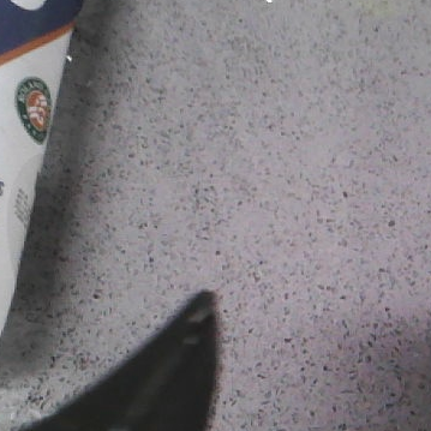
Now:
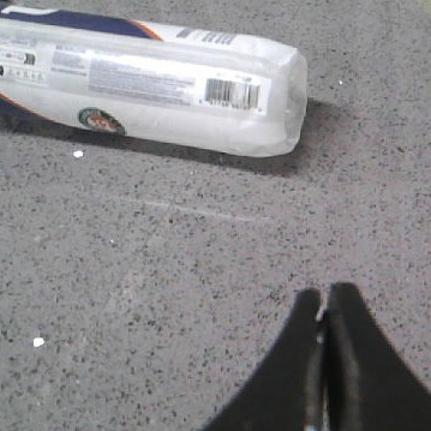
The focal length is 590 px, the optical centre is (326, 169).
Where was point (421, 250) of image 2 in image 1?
[213, 266]
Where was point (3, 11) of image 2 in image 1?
out of view
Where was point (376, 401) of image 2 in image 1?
on the gripper
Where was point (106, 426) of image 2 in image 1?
out of view
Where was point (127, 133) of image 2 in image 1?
out of view
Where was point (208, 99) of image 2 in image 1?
out of view
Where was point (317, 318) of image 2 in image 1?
on the gripper
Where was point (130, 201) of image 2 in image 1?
out of view
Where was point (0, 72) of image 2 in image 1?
out of view
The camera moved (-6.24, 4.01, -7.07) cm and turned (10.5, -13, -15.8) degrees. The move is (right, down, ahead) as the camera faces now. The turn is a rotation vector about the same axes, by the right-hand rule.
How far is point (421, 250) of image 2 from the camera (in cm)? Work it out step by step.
Same point in image 1: (213, 266)
Lens distortion: small
With the camera's turn undone = (213, 266) rotated by (-10.5, 13, 15.8) degrees = (307, 360)
Disparity in x = 307 - 421 = -114 px
Pixels from centre = 307 - 326 = -19 px
Depth = (focal length * move right - pixels from centre * move ahead) / disparity = (590 * (-6.24) - (-19) * (-7.07)) / (-114) = (-3681.6 - 134.33) / (-114) = -3815.93 / (-114) = 33.5 cm
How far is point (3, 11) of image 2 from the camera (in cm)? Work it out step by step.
Same point in image 1: out of view, so can't triangulate
Depth by eye ≈ 36.9 cm
